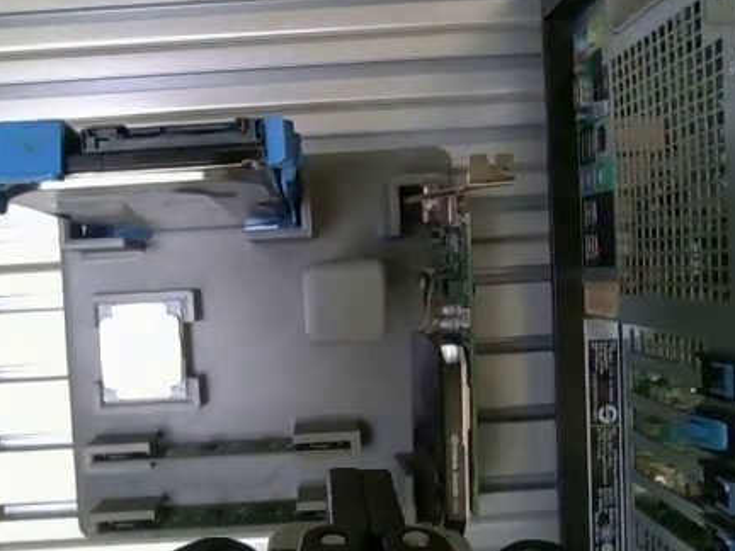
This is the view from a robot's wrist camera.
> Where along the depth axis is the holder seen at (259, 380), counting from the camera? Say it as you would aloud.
thirty-six centimetres
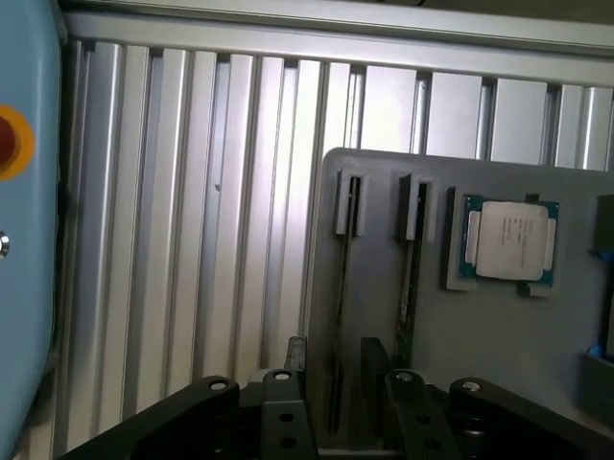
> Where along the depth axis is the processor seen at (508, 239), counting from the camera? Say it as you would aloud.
twenty-one centimetres
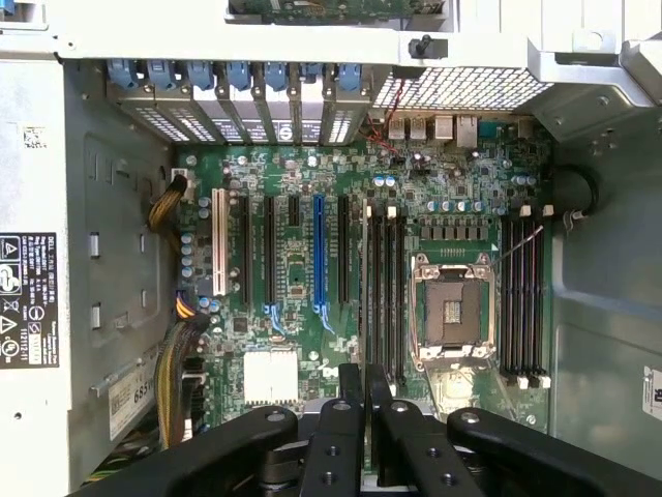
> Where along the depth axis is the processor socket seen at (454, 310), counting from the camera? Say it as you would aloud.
thirty-five centimetres
